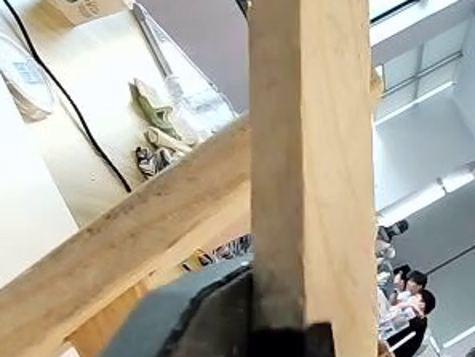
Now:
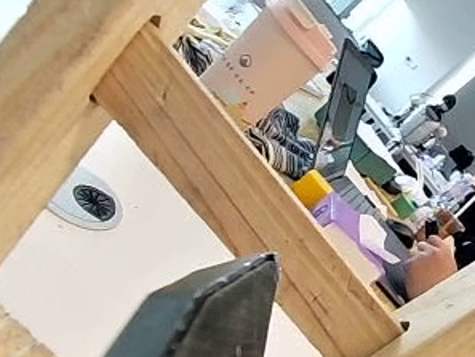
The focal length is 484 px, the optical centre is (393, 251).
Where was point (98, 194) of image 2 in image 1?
hidden
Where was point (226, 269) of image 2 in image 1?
on the gripper
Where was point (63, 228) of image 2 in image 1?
out of view
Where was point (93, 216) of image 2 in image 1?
out of view
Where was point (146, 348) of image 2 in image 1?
on the gripper
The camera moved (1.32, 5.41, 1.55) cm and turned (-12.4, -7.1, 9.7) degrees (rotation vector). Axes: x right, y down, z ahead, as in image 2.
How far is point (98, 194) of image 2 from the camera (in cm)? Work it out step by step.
Match in image 1: hidden, so can't triangulate
Estimated depth ≈ 33.6 cm
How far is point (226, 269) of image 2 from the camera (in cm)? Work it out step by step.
Match in image 1: it moves with the camera, so can't triangulate
Estimated depth ≈ 8.7 cm
